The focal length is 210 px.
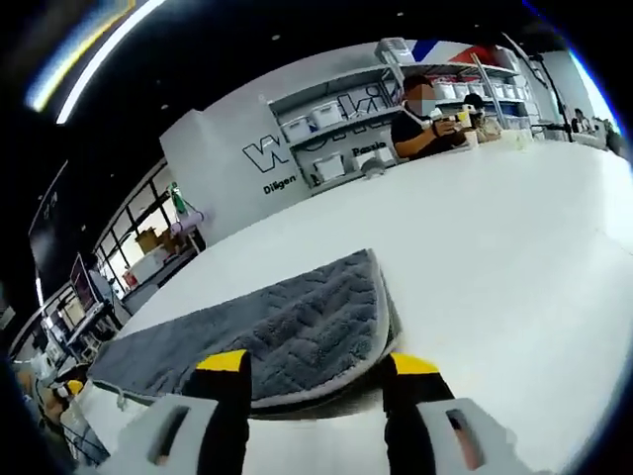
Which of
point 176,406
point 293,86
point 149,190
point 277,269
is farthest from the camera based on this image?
point 149,190

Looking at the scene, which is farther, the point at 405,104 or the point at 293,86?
the point at 293,86

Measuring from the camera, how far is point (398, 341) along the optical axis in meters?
0.135

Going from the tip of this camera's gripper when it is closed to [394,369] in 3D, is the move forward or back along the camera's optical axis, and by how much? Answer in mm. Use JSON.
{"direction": "back", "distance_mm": 44}

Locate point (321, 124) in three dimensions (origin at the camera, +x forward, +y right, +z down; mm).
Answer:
(1752, 36, -1277)

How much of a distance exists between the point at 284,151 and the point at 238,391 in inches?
109.74

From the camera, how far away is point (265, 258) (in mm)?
455

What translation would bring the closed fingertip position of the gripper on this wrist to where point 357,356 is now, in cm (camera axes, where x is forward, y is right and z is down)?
(-1.6, 1.2, 0.5)

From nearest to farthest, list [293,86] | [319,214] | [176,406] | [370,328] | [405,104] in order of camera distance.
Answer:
[176,406] → [370,328] → [319,214] → [405,104] → [293,86]

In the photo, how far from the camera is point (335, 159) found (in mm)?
2099

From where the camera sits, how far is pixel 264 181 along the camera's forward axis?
259.5 cm

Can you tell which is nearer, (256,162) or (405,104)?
(405,104)

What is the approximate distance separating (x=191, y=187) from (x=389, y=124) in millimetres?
2834

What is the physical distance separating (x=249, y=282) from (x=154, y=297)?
69.4cm

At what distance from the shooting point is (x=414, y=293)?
171 mm

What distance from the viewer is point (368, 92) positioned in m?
2.089

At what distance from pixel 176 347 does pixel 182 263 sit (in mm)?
2630

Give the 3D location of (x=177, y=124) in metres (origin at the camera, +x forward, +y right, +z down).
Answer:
(2.027, -2.005, -1.866)

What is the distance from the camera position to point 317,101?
2.144m

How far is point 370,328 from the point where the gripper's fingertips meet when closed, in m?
0.024

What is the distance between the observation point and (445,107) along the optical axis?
1.827 m

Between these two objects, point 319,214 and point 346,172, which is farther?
point 346,172

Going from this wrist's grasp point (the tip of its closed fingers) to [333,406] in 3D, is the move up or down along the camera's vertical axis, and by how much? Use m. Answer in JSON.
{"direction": "down", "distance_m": 0.042}

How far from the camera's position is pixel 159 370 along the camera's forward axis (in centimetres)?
17.2

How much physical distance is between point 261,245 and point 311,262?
0.982 ft

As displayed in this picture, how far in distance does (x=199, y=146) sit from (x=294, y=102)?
4.627 ft

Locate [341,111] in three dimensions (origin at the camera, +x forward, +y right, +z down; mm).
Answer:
(2220, 303, -1855)
